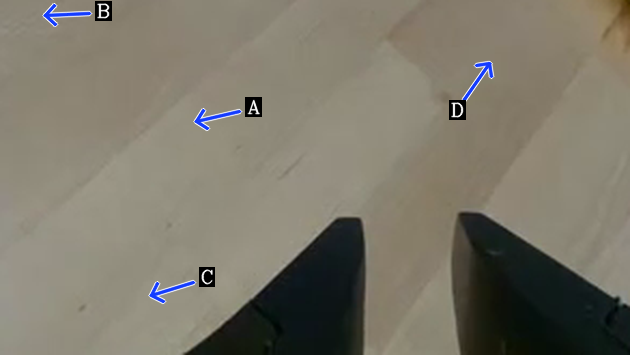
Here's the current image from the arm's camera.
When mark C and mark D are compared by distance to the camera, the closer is mark C.
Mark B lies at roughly 31.8 cm from the camera.
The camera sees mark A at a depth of 32.4 cm.
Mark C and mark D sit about 22.5 cm from each other.
